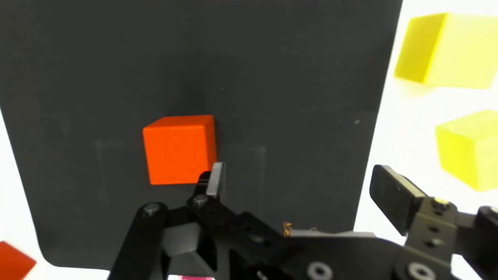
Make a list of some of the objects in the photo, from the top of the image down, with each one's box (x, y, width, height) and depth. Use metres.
black mat: [0, 0, 401, 269], 0.269 m
yellow cube: [395, 13, 103, 75], 0.202 m
yellow cube: [436, 110, 62, 81], 0.235 m
red cube: [0, 242, 36, 38], 0.337 m

